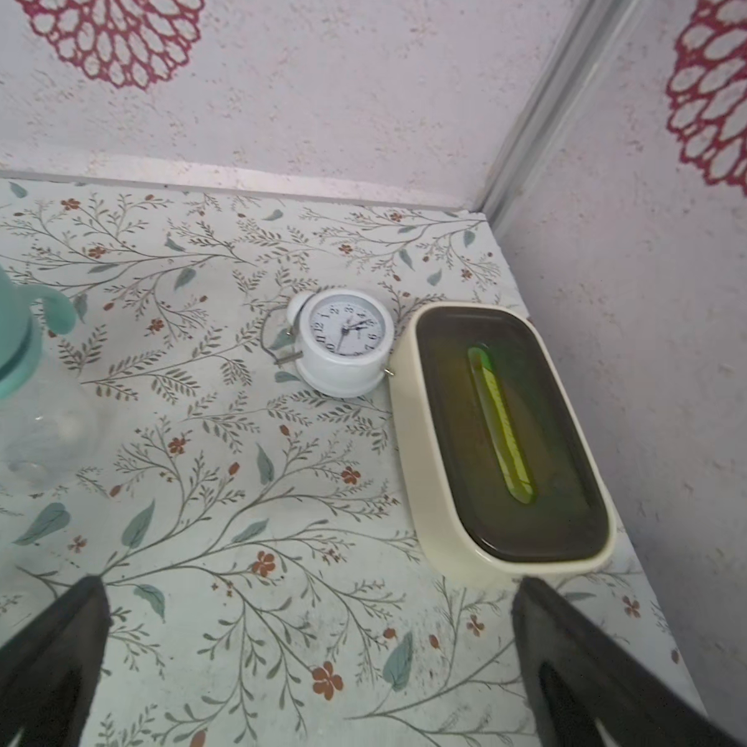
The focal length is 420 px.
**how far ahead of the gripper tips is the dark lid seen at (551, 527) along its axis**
Around 5.2 inches forward.

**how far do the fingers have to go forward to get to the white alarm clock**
Around 10.9 inches forward.

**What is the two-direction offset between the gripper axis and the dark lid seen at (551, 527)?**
The sideways and vertical offset from the gripper's axis to the dark lid seen at (551, 527) is 5.9 inches right and 4.6 inches down.

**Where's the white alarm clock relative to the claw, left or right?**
Right, I think.

